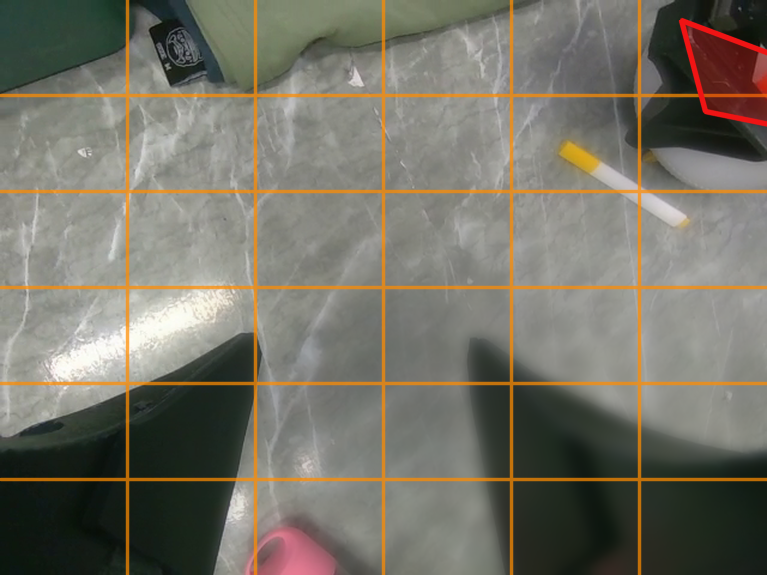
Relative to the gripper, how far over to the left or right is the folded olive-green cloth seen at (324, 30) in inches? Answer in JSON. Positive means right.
{"right_in": -1.3}
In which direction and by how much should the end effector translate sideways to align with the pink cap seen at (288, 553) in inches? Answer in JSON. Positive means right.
{"right_in": -1.8}
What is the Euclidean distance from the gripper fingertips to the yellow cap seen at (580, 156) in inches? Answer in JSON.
{"estimate_in": 11.1}
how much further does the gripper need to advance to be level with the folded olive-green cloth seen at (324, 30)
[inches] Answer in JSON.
{"estimate_in": 9.1}
